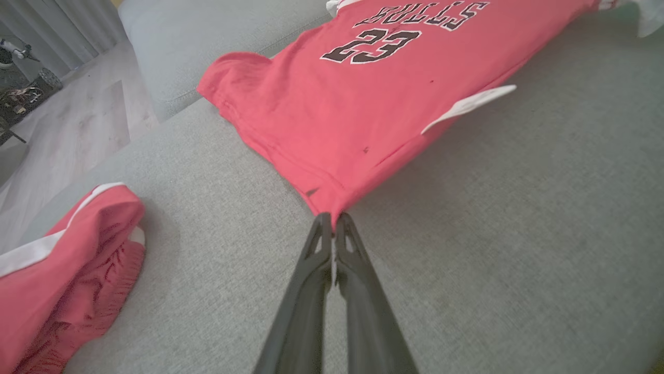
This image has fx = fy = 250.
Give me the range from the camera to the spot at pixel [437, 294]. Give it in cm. 14.1 centimeters
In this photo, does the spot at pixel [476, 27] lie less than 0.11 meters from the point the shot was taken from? Nope
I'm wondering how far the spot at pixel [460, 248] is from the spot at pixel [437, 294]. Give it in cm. 3.1 centimeters
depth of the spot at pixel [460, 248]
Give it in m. 0.151 meters
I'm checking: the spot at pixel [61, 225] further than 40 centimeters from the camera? Nope
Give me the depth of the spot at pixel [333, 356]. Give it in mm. 135 millimeters
